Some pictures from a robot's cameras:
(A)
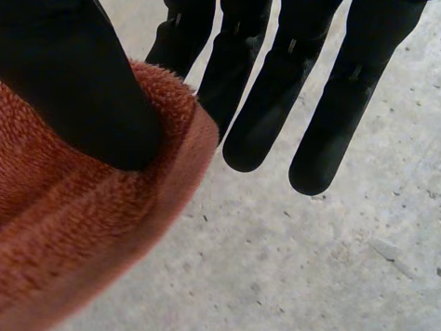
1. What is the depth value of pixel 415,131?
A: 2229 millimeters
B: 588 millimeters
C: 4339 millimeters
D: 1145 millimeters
B
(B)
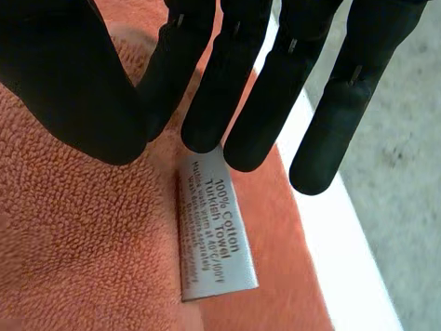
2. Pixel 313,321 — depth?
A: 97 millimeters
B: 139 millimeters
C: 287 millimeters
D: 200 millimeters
C
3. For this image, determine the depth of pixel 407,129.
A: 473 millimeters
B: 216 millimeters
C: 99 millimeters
A
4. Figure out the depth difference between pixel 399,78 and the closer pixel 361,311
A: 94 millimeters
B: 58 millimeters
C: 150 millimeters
A
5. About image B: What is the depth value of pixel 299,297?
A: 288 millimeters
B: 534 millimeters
A
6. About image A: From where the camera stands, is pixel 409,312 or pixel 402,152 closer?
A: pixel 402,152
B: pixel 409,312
B
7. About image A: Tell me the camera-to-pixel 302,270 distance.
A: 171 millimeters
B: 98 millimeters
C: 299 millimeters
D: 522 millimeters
D
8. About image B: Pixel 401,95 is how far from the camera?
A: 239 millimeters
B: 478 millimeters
B
